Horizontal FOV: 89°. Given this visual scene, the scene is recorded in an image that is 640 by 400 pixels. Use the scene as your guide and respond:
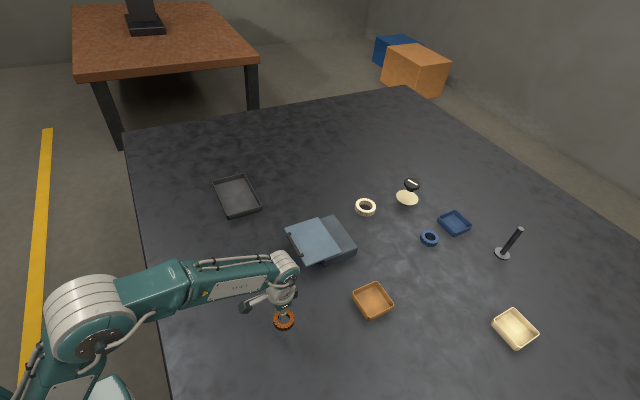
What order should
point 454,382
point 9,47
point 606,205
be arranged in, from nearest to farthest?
point 454,382, point 606,205, point 9,47

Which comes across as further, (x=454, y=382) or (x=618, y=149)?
(x=618, y=149)

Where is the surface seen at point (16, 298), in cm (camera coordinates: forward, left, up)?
(181.7, 169.1, -54.9)

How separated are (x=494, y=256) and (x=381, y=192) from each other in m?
0.50

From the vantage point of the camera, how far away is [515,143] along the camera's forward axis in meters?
3.50

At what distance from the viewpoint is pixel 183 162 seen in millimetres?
1467

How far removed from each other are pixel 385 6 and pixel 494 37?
6.674 feet

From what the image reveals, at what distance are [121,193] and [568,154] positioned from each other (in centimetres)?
418.9

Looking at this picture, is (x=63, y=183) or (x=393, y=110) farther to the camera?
(x=63, y=183)

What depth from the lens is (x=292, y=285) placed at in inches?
28.13

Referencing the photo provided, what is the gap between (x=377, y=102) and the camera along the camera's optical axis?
205.6cm

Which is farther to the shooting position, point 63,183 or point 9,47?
point 9,47

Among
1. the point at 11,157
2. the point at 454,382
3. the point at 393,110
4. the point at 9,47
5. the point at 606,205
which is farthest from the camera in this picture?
the point at 9,47

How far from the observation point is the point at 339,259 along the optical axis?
3.699 feet

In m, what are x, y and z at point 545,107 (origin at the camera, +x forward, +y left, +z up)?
(3.441, -2.379, 0.976)

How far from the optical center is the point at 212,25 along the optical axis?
3.31 m

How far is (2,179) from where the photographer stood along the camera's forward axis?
246.9cm

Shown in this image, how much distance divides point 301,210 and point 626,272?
1.25m

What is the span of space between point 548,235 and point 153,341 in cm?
194.1

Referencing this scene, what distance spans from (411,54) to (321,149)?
9.663 feet

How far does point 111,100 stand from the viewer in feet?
8.36

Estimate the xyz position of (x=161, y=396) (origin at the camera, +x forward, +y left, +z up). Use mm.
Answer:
(1537, 747, -926)

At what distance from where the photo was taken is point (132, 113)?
10.776 ft
